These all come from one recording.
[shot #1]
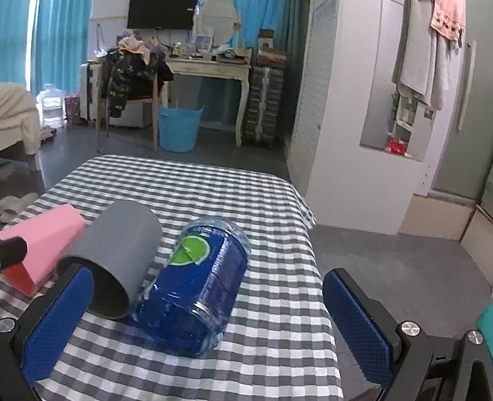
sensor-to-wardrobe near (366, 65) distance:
1.032 m
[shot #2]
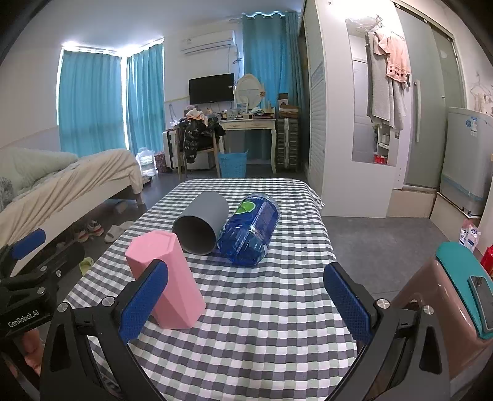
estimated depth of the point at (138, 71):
2.556 m
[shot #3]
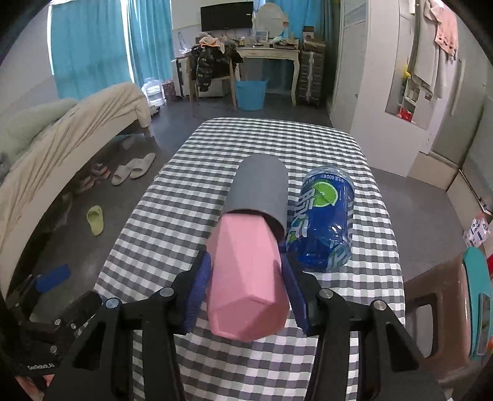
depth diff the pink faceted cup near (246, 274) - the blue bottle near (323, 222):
-0.057 m
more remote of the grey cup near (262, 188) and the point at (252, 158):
the point at (252, 158)
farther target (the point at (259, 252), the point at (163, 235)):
the point at (163, 235)
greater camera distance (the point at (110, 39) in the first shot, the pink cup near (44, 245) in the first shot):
the point at (110, 39) in the first shot
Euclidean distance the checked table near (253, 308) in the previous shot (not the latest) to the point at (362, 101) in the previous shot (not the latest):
1.392 m
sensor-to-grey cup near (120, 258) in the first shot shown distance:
0.191 m
